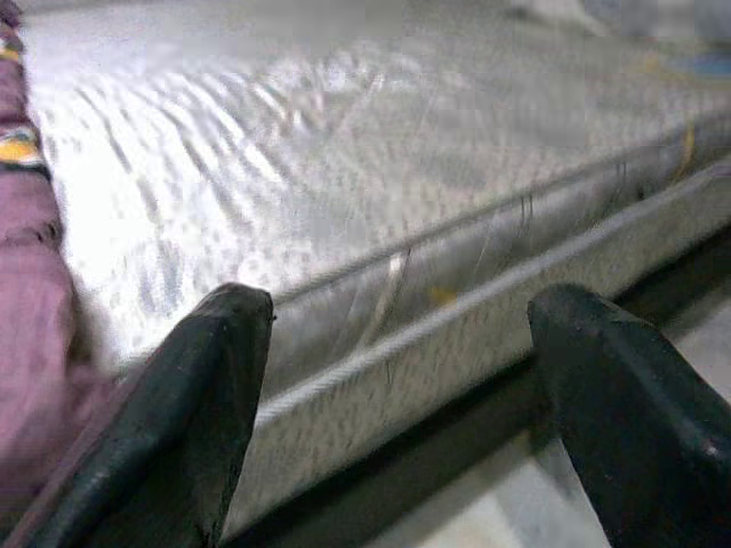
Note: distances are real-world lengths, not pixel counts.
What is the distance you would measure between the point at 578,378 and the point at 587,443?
0.036ft

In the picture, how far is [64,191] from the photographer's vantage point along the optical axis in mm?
476

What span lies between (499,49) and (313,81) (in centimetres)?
35.5

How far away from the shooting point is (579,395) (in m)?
0.082

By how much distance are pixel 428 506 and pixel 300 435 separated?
355 mm

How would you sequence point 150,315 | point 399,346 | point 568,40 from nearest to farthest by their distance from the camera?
1. point 150,315
2. point 399,346
3. point 568,40

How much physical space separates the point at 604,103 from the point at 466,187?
1.015 ft

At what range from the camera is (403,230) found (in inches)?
15.96

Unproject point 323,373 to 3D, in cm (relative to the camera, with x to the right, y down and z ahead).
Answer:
(-3.3, 8.0, 36.0)

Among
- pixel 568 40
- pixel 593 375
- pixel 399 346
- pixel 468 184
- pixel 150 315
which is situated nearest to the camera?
pixel 593 375

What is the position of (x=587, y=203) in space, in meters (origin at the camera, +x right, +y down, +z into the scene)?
(0.227, -0.069, 0.473)

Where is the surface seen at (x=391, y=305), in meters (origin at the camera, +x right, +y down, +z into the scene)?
(0.021, 0.028, 0.376)

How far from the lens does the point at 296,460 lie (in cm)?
39.3

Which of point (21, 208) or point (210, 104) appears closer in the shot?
point (21, 208)

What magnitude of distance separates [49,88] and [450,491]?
0.863m

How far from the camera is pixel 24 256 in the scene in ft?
1.151

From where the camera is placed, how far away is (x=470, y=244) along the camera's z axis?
40.8cm

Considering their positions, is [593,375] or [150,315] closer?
[593,375]

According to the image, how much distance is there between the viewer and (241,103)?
2.149ft

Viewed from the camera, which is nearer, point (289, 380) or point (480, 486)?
point (289, 380)

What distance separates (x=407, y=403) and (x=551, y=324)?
377 millimetres

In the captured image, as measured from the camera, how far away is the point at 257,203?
445 mm

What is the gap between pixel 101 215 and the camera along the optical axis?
0.437 meters
